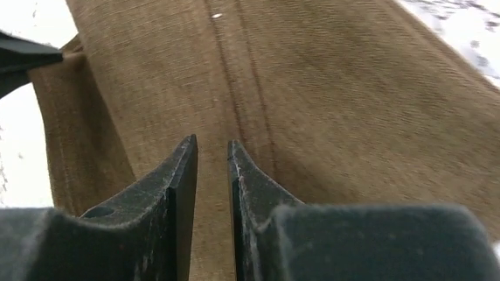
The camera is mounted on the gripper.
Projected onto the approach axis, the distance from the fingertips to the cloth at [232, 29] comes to 2.3 in.
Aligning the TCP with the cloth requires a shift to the right.
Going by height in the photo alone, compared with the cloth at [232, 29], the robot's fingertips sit lower.
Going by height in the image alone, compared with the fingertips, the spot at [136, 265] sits lower.
